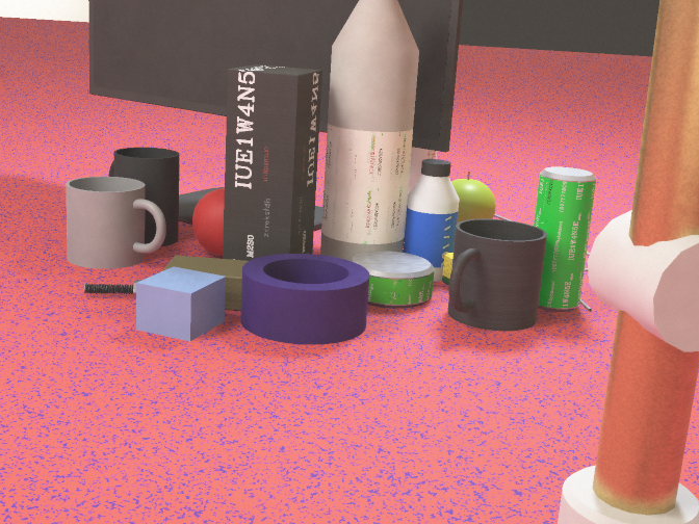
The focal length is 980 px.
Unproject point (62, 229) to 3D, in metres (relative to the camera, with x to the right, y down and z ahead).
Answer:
(-0.332, -0.038, 1.130)

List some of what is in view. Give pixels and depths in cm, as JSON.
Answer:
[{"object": "mug", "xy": [109, 223], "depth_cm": 98.0}, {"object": "bottle", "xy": [432, 215], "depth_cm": 100.2}, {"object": "can", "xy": [564, 234], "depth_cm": 92.5}]

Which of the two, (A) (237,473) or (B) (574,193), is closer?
(A) (237,473)

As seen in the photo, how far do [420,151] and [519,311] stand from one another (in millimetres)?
345

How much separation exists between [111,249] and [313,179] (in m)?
0.216

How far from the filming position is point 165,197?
107.3 cm

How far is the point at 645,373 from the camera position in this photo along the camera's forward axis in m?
0.497

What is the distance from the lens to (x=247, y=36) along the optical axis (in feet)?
3.888

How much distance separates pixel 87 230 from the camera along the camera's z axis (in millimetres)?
981

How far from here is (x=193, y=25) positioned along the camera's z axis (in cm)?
122.8

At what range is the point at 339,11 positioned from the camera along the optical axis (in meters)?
1.105

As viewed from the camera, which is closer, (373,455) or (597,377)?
(373,455)

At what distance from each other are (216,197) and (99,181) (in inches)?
5.01

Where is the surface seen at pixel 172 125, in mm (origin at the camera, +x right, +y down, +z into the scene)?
(-353, -273, 1945)

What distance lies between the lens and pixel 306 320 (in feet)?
2.677

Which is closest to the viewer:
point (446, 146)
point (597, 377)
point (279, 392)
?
point (279, 392)

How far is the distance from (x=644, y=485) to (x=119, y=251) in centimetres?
63.0

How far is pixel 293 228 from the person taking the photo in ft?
3.112
